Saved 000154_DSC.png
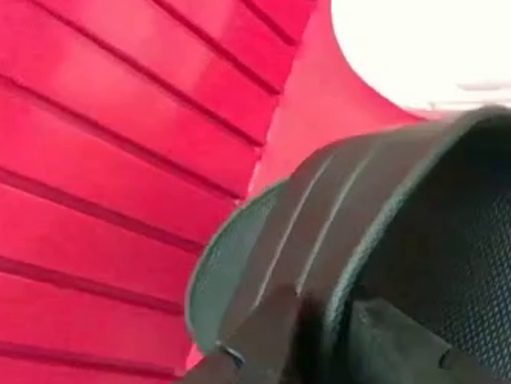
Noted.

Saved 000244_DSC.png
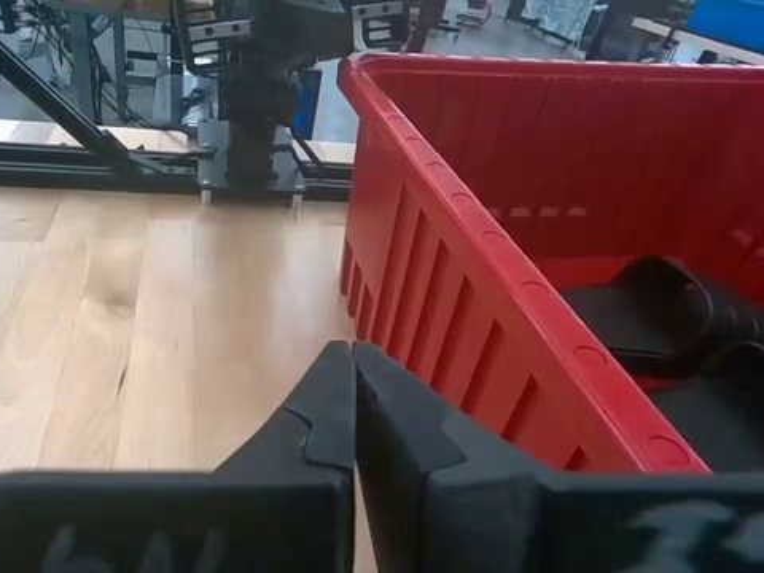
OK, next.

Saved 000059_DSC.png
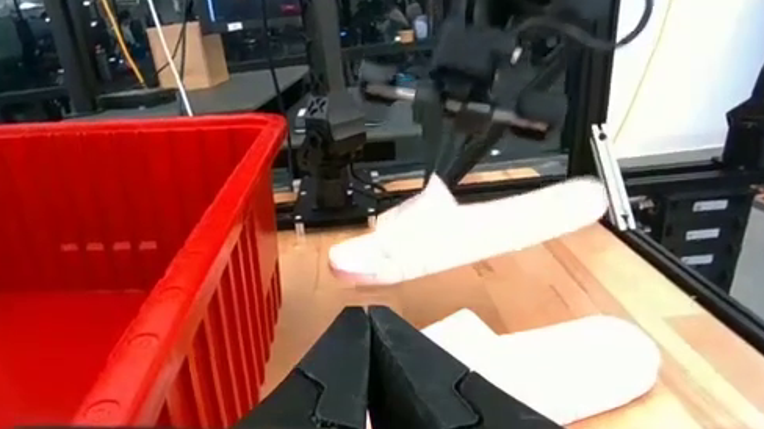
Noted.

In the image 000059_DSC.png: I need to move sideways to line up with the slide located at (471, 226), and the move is twelve centimetres to the right.
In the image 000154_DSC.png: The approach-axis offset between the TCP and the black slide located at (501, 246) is three centimetres.
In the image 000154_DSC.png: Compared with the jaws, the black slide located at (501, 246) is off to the right.
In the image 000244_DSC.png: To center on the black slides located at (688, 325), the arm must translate right.
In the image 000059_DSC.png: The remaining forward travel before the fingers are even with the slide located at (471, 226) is thirty-one centimetres.
